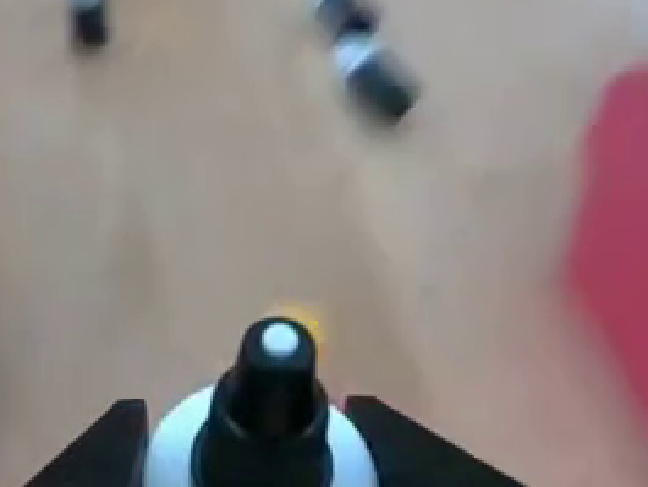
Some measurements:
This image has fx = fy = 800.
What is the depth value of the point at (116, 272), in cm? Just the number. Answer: 26.8
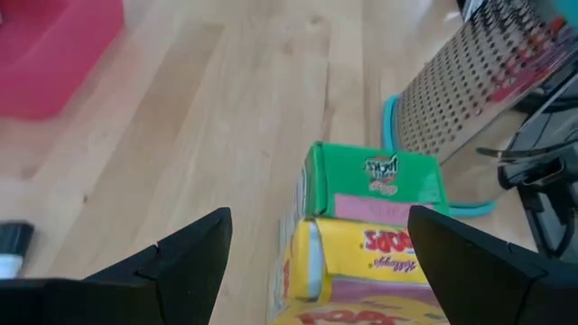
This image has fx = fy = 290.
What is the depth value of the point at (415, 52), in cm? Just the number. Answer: 43.2
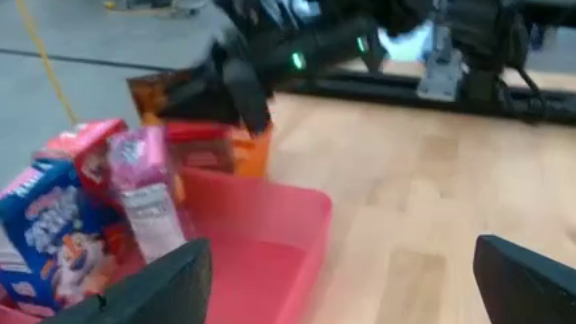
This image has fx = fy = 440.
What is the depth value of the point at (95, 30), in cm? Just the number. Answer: 385.3
